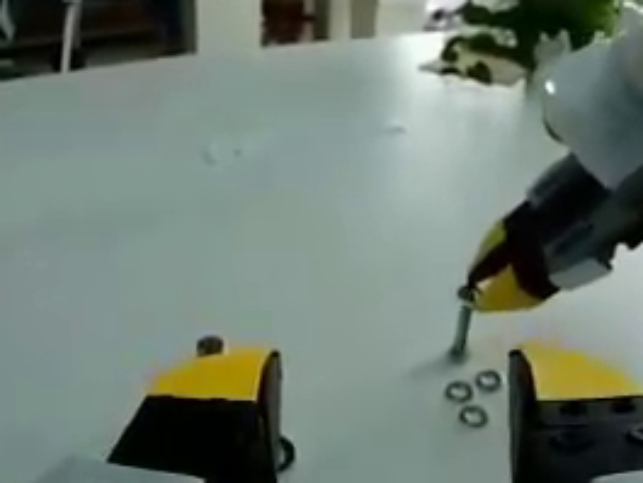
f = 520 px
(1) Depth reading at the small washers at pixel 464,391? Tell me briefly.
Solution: 34.1 cm or so.
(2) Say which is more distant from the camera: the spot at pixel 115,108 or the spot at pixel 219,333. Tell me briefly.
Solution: I think the spot at pixel 115,108.
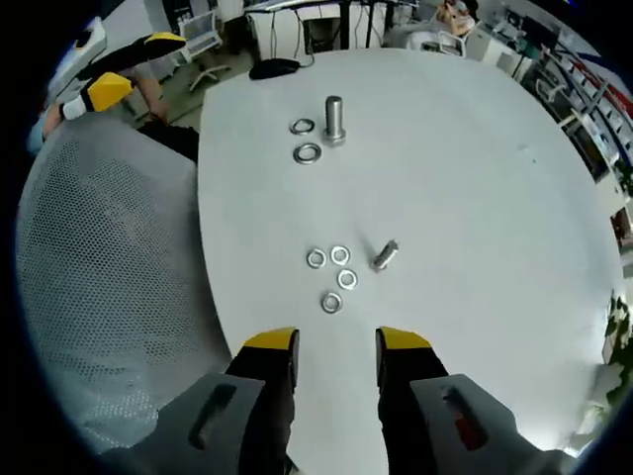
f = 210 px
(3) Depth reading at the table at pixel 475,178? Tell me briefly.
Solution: 23.3 cm or so.
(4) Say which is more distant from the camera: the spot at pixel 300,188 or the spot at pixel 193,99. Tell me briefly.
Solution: I think the spot at pixel 193,99.
